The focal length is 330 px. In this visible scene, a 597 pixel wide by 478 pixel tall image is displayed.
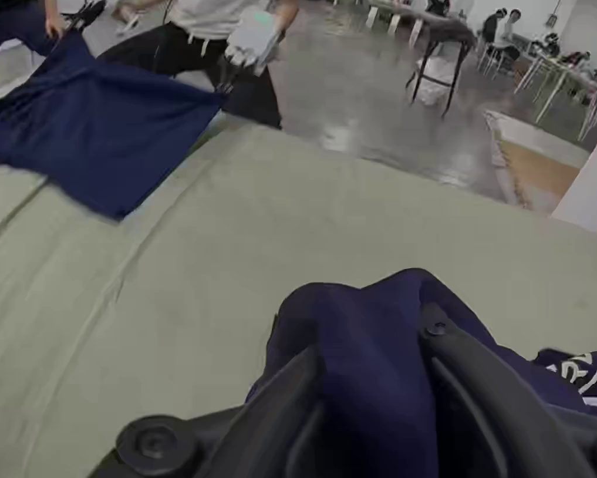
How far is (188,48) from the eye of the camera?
3.059ft

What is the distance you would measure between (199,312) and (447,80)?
8.967ft

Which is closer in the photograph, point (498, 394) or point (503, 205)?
point (498, 394)

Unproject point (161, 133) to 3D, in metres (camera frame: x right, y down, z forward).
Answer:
(-0.322, -0.218, 0.712)

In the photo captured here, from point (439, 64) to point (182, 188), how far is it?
259.4cm

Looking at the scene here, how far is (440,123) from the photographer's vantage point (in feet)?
7.818

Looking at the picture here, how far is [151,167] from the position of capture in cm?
62.9

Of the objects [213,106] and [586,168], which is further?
[586,168]

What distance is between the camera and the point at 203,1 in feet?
2.658

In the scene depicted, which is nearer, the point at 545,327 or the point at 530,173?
the point at 545,327

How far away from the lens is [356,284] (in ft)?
1.722

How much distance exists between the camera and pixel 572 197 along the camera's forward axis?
1.058m

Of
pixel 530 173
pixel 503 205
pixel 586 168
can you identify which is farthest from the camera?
pixel 530 173

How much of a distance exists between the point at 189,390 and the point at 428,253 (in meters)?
0.461

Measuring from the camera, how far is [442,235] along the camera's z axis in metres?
0.635

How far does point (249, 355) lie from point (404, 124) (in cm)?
221.0

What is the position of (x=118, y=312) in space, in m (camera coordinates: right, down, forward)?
(-0.248, 0.107, 0.424)

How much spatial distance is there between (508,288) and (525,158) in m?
2.138

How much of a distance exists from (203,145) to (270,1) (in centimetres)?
48.1

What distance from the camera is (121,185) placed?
574 millimetres

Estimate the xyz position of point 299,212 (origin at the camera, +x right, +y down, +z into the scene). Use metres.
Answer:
(0.002, -0.049, 0.622)

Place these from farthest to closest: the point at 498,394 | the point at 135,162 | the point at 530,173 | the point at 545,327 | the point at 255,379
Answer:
the point at 530,173, the point at 135,162, the point at 545,327, the point at 255,379, the point at 498,394

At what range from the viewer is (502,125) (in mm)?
2520
